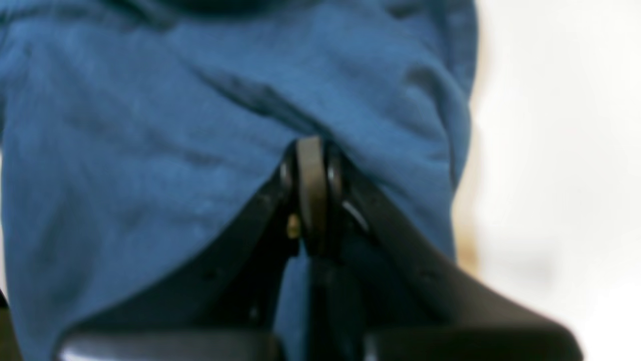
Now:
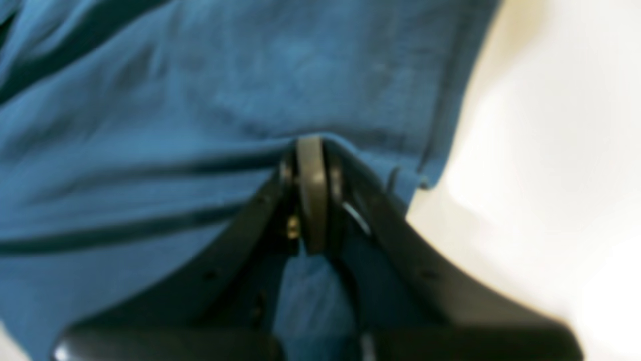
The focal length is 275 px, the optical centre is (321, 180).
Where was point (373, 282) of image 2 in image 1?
on the gripper
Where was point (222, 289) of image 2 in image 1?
on the gripper
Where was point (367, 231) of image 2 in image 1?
on the gripper
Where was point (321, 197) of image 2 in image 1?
moved
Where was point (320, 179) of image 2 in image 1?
moved
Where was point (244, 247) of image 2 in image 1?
on the gripper
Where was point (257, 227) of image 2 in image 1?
on the gripper
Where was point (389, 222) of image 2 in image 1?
on the gripper
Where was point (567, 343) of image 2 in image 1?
on the gripper
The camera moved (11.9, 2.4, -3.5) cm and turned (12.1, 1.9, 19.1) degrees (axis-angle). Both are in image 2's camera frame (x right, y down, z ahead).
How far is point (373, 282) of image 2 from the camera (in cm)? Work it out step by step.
Match in image 1: it moves with the camera, so can't triangulate
Estimated depth ≈ 7.2 cm
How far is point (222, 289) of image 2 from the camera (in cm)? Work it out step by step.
Match in image 1: it moves with the camera, so can't triangulate
Estimated depth ≈ 5.3 cm
